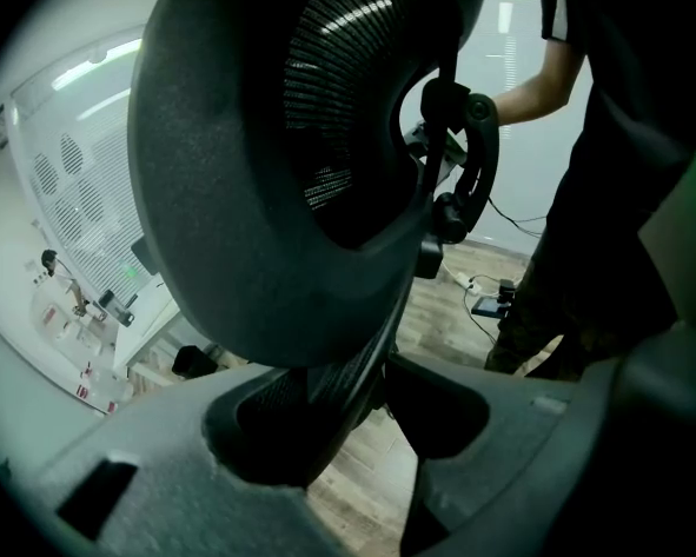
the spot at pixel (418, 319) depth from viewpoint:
118 cm
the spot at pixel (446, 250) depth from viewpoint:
162 cm
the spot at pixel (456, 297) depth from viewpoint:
122 cm
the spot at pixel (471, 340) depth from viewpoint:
97 cm
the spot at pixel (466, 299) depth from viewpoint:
118 cm
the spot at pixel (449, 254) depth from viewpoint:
156 cm
